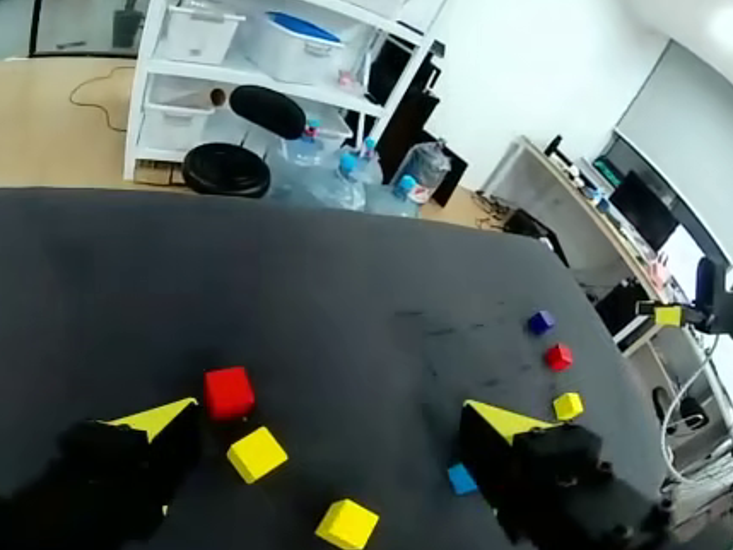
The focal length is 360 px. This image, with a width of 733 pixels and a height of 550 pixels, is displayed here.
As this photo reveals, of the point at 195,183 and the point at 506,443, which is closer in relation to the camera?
the point at 506,443

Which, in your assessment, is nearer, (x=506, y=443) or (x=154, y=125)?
(x=506, y=443)

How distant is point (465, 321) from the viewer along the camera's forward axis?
48.0 cm

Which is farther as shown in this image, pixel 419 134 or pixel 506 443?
pixel 419 134

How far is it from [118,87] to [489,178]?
9.581 feet

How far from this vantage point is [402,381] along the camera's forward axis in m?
0.360

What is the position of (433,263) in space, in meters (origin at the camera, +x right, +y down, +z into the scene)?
(0.100, -0.017, 0.536)

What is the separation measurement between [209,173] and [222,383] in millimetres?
998

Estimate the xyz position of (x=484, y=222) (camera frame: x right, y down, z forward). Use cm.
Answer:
(91.3, -39.7, 265.3)

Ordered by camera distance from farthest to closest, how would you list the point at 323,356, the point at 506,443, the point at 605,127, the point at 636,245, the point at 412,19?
the point at 605,127
the point at 636,245
the point at 412,19
the point at 323,356
the point at 506,443

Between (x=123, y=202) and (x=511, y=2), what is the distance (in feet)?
8.102

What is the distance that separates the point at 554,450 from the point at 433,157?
7.104 feet

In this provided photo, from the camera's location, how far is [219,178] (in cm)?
107.0

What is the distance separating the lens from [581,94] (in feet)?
7.549

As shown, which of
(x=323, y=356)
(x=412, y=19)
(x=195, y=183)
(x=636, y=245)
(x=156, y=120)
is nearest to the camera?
(x=323, y=356)

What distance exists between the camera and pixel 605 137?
2682 millimetres

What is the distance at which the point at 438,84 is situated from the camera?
2.074 metres

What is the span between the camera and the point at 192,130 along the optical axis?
1.292 meters

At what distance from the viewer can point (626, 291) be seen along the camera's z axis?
6.501ft

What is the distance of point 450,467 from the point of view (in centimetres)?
31.4

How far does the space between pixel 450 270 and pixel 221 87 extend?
1311mm

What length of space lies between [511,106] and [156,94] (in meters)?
2.318

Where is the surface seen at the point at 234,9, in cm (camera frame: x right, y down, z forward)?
(-56.8, -123.1, 124.1)
